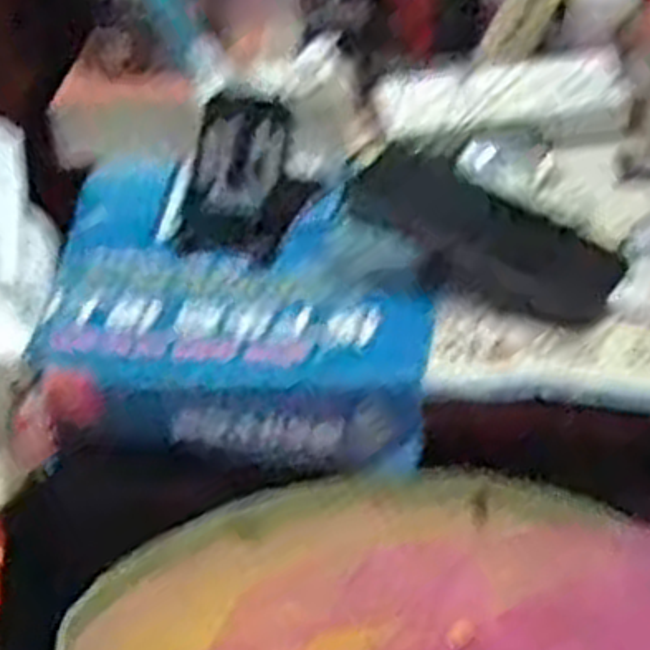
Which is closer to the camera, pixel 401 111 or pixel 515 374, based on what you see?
pixel 515 374

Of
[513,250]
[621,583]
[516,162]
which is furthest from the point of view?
[516,162]

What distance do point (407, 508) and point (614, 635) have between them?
0.124 meters

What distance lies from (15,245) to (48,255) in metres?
0.023

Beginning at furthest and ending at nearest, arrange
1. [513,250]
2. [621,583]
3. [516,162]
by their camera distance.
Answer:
[516,162]
[513,250]
[621,583]

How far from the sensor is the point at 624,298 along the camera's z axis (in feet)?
2.377

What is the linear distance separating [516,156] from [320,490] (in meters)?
0.270

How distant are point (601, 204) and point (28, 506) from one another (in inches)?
15.78

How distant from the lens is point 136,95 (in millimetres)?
899

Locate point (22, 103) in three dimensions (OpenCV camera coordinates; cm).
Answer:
(-21.7, -15.9, 93.8)

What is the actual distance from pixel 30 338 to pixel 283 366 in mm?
152

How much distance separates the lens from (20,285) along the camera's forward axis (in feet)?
2.603

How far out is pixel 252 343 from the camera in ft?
2.390

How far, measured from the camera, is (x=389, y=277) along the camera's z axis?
748mm

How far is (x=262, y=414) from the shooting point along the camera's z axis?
0.710 metres

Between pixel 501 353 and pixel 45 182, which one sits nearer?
pixel 501 353

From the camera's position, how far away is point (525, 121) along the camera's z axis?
0.854m

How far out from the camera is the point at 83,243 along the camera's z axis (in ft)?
2.704

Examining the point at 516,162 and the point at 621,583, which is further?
the point at 516,162

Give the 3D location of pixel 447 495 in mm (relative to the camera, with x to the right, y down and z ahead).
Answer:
(65, 91, 699)

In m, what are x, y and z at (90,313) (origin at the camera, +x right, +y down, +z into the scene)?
(-0.136, -0.007, 0.751)

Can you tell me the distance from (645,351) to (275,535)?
222 millimetres

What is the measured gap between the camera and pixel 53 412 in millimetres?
721
